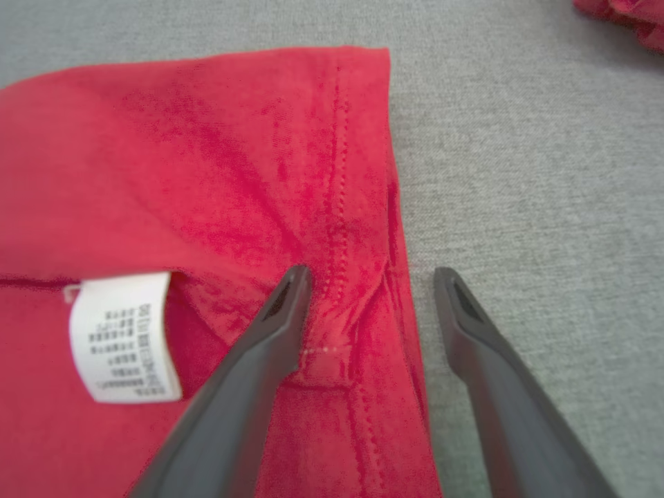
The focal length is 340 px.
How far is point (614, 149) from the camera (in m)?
0.120
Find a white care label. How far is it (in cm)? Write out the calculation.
Pixel: (122, 338)
Edges: (117, 277), (129, 403)
Size in pixels = √((129 - 117)² + (403 - 277)²) = 127 px
Physical size ≈ 3.1 cm
Depth = focal length · physical size / size in pixels = 340 · 3.1 / 127 = 8.3 cm
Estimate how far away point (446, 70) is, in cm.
14.0
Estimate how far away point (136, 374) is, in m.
0.077
